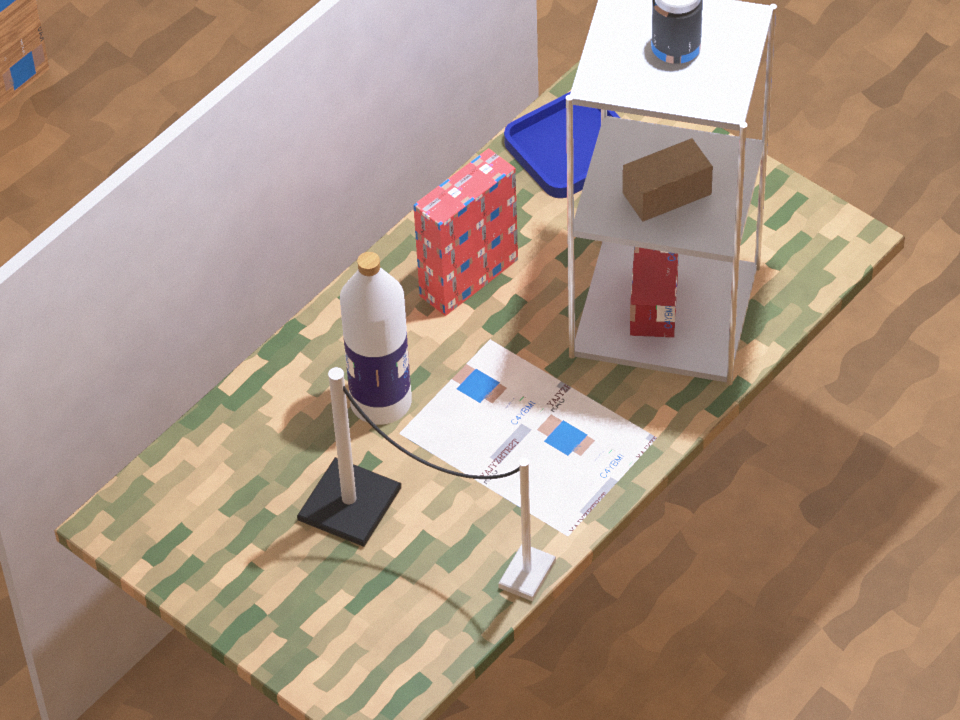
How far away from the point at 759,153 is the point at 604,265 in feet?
1.13

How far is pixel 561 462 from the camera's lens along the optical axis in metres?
4.47

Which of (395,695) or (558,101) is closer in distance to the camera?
(395,695)

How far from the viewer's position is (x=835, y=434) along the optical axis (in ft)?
17.45

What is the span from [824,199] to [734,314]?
41.2 centimetres

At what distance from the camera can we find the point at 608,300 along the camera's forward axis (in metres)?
4.63

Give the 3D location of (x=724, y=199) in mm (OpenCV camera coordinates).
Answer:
(336, -221, 4389)

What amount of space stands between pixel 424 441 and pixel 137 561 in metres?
0.44

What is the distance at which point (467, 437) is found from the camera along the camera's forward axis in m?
4.50

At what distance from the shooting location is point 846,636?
5072 millimetres

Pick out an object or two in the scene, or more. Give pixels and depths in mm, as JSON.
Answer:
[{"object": "box", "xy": [466, 231], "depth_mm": 4537}]

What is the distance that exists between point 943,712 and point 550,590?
3.054 ft

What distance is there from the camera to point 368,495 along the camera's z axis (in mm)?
4424

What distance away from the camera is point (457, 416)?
4.52m

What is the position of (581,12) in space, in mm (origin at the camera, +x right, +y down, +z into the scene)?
(189, -646, 5934)

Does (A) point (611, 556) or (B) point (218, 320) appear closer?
(B) point (218, 320)

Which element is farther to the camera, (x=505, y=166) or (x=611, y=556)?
(x=611, y=556)

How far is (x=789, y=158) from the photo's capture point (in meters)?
5.70
